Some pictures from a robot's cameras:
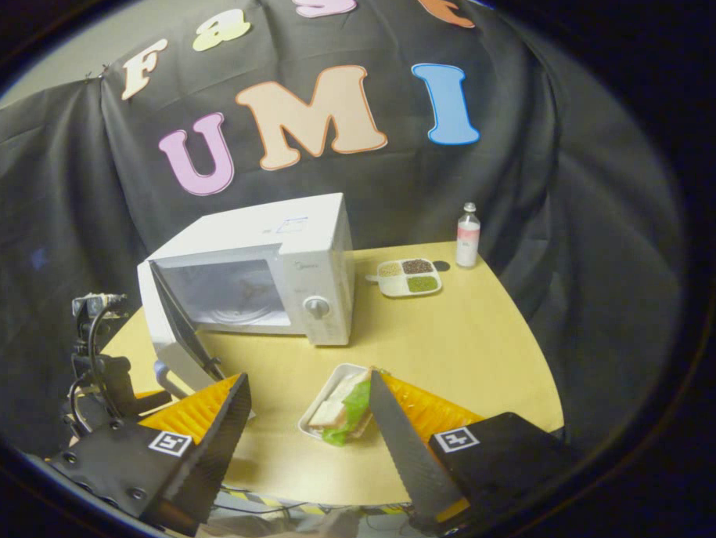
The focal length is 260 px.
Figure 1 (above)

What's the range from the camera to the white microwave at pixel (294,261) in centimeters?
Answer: 35.8 cm
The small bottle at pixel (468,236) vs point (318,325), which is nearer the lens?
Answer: point (318,325)
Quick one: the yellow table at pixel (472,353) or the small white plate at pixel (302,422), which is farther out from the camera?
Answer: the yellow table
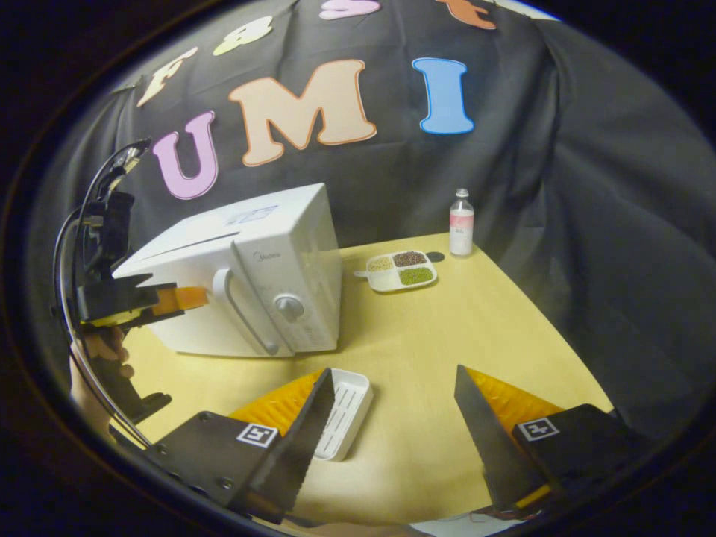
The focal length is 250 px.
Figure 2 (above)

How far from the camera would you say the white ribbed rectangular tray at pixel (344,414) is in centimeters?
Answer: 27.4 cm
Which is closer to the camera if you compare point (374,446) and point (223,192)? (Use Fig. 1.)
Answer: point (374,446)
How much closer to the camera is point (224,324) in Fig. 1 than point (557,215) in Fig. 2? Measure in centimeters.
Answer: 9.0 cm
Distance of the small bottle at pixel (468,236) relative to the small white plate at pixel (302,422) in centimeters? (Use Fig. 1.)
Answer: 57.9 cm
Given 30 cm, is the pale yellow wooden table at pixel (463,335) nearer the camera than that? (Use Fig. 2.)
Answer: no
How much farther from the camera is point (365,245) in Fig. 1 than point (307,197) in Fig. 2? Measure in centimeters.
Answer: 39.7 cm
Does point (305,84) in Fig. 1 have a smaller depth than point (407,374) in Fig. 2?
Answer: no
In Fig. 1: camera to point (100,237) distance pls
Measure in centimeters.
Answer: 57.5 cm
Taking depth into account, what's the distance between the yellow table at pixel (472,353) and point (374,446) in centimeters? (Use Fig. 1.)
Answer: 25.2 cm
